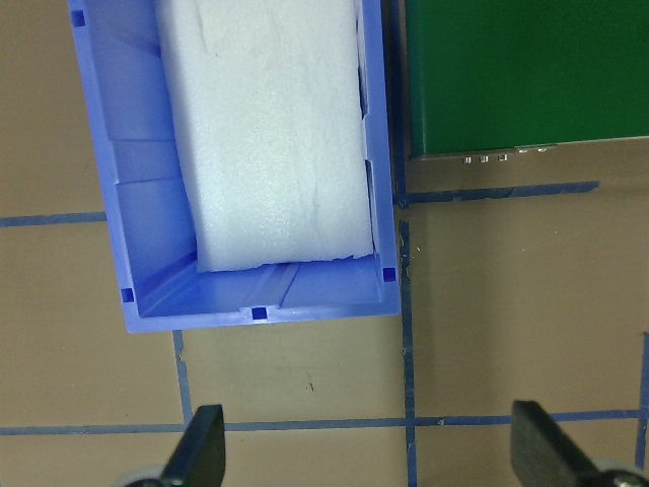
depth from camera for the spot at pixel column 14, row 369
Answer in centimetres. about 51 cm
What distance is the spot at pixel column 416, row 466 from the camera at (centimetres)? about 51 cm
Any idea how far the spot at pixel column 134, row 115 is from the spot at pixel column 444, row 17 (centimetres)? about 25 cm
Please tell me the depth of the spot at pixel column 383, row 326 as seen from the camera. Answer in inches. about 19 in
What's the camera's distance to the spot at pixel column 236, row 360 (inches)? about 19 in
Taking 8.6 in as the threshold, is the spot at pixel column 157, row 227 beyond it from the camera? yes
